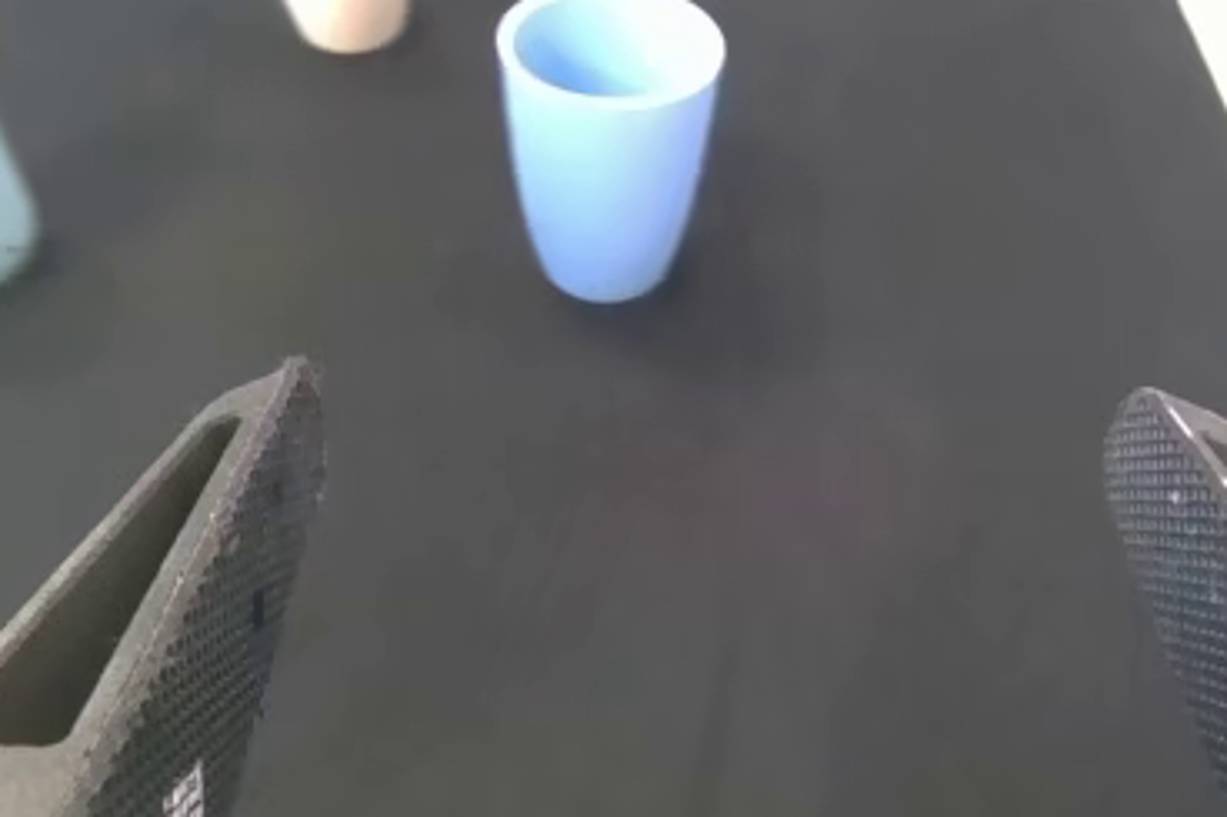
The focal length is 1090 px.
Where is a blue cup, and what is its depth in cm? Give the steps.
Position in the image: (608, 131)
Opposite edges: (508, 141), (708, 141)
Span in the image = 708 − 508 = 200 px
Actual span ≈ 7.2 cm
Distance = focal length × actual span / span in the image = 1090 × 7.2 / 200 = 39.2 cm
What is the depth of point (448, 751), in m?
0.325
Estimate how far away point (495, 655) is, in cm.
34.5
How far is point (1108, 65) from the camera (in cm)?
57.8
